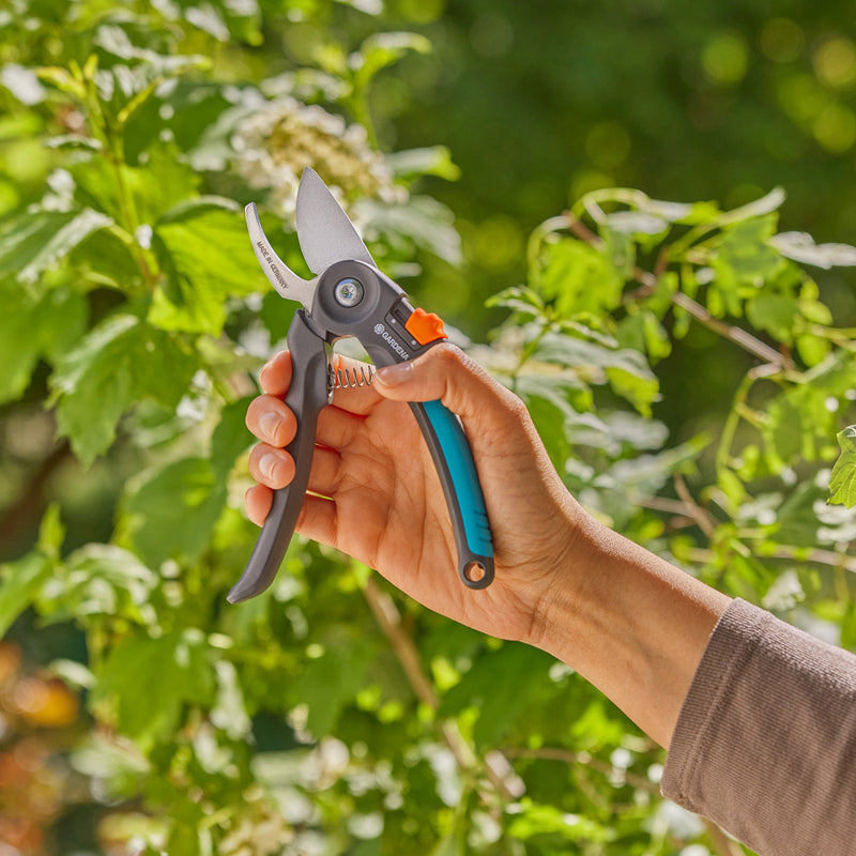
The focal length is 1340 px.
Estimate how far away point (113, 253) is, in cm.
68.2
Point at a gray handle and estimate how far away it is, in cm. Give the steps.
Location: (302, 455)
Endpoints: (257, 594), (302, 309)
Apparent size = sqrt((302 - 257)**2 + (594 - 309)**2) = 289 px
Real size ~ 12.9 cm
Depth = focal length * real size / apparent size = 1340 * 12.9 / 289 = 59.8 cm
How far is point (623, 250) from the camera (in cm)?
68.6
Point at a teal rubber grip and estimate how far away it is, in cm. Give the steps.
Location: (461, 479)
Endpoints: (438, 400), (491, 576)
Apparent size = sqrt((491 - 438)**2 + (576 - 400)**2) = 184 px
Real size ~ 7.7 cm
Depth = focal length * real size / apparent size = 1340 * 7.7 / 184 = 56.1 cm
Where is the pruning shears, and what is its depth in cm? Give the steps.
Location: (315, 376)
Endpoints: (305, 170), (465, 584)
Apparent size = sqrt((465 - 305)**2 + (584 - 170)**2) = 444 px
Real size ~ 19.3 cm
Depth = focal length * real size / apparent size = 1340 * 19.3 / 444 = 58.2 cm
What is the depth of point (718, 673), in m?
0.546
